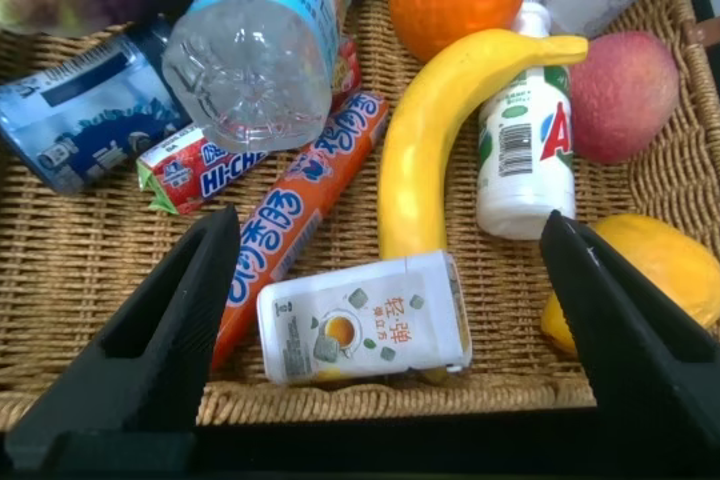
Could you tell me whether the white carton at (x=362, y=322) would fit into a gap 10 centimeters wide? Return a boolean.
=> true
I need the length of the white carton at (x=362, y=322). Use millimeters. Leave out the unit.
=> 79
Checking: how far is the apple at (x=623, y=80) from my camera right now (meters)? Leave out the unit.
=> 0.241
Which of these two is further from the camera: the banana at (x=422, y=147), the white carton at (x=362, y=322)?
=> banana
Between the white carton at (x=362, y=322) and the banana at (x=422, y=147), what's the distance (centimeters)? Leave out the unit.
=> 9.7
